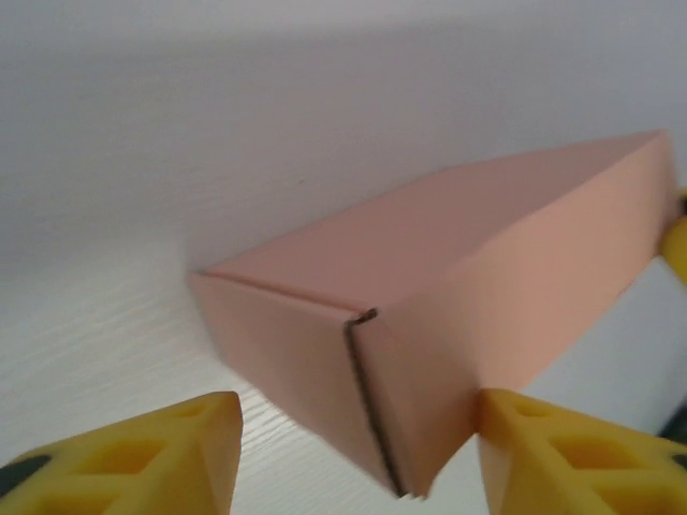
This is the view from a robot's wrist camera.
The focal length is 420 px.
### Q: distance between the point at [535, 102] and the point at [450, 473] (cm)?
About 24.1 cm.

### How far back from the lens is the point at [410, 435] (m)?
About 0.079 m.

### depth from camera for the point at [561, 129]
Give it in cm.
About 29.9 cm.

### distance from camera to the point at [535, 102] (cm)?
About 27.9 cm.

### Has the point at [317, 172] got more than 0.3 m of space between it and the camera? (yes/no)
No.

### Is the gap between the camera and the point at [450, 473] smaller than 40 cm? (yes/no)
Yes.

